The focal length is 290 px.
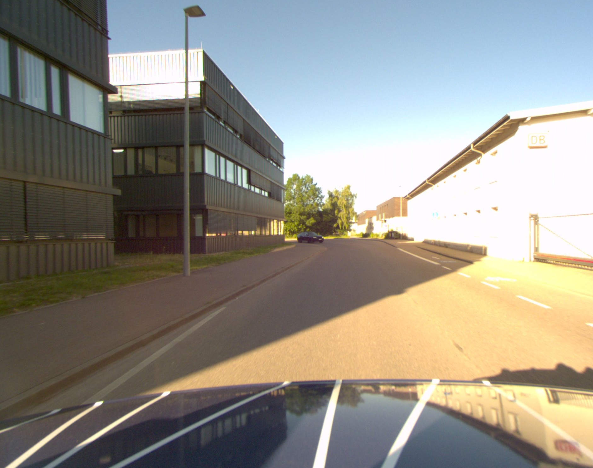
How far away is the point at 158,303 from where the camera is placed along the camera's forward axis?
7.28m

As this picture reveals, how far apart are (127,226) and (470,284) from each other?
1786cm

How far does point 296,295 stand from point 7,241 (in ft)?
23.2

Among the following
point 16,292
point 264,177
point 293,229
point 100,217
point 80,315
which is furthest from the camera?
point 293,229

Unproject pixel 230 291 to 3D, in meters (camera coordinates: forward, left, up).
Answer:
(8.38, 1.73, -1.60)

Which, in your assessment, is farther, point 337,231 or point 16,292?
point 337,231

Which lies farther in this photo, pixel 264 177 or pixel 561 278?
pixel 264 177

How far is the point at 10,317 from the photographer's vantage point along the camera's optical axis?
20.3 feet

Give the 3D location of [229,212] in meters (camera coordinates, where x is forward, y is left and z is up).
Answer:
(19.19, 4.00, 1.39)

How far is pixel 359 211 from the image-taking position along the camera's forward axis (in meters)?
66.6

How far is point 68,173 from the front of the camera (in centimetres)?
966

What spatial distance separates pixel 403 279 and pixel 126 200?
52.5 feet

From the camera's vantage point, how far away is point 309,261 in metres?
16.5

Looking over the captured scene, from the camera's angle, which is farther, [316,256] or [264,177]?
[264,177]

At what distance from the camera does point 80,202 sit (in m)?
9.87

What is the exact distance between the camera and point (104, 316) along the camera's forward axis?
6331mm

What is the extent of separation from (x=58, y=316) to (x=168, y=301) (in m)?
1.89

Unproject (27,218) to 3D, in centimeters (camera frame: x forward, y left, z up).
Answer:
(854, 673, 39)

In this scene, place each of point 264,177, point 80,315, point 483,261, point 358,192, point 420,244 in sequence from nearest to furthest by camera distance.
point 80,315 < point 483,261 < point 264,177 < point 420,244 < point 358,192

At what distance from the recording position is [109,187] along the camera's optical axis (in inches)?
433

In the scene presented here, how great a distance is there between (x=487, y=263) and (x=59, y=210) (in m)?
16.3

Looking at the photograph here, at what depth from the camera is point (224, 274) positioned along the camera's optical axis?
37.8ft

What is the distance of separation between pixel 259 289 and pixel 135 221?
39.5 ft
